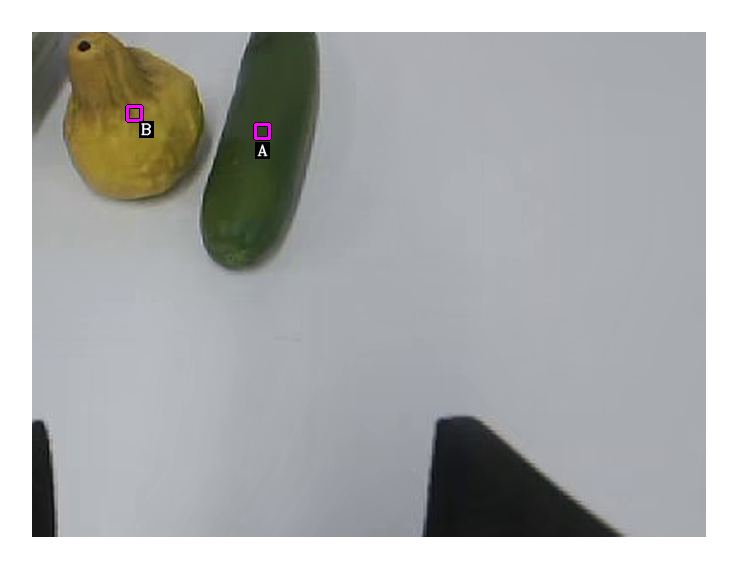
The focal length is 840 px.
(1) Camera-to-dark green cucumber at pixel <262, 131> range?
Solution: 402 mm
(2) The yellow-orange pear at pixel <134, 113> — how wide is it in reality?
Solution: 65 mm
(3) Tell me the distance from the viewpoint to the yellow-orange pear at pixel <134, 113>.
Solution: 385 mm
